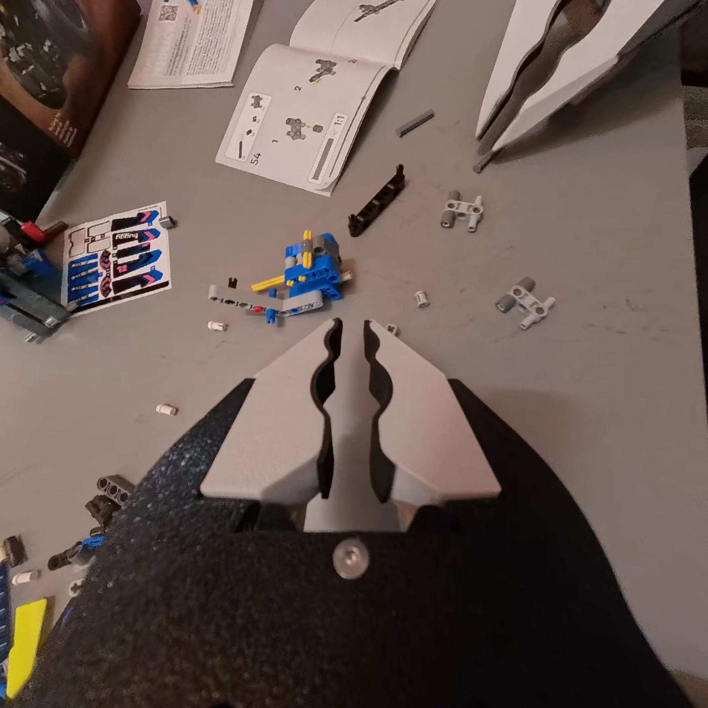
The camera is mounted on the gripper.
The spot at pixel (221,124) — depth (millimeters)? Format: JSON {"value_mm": 248}
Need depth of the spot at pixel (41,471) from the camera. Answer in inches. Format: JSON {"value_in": 7.2}
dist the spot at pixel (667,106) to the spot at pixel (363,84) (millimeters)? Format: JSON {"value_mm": 210}
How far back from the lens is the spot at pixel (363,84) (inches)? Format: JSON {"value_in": 8.6}
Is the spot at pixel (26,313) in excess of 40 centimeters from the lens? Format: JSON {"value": false}
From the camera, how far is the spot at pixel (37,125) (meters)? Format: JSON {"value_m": 0.225}
